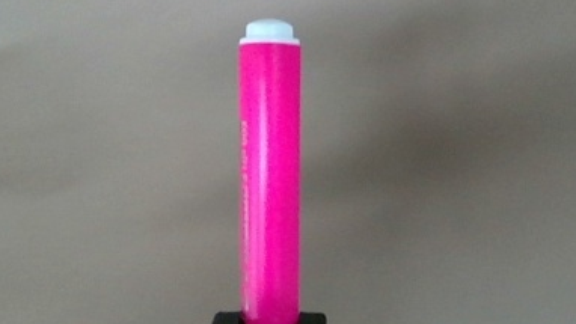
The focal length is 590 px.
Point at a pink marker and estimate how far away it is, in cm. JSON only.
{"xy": [267, 48], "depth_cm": 14.1}
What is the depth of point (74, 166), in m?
0.354
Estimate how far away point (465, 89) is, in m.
0.317
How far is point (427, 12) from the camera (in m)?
0.306
